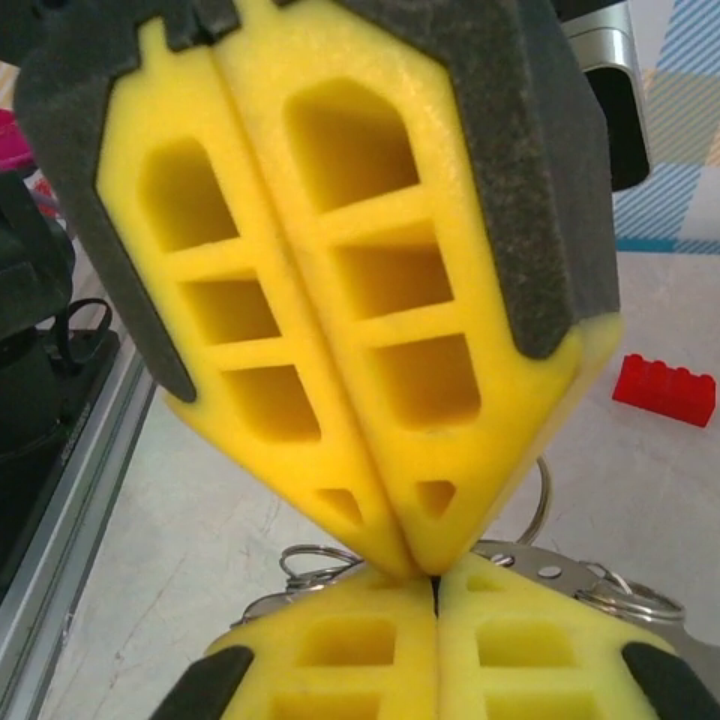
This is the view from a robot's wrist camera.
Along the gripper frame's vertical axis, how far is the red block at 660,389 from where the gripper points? 11.9 cm down
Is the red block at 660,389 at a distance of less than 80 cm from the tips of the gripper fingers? Yes
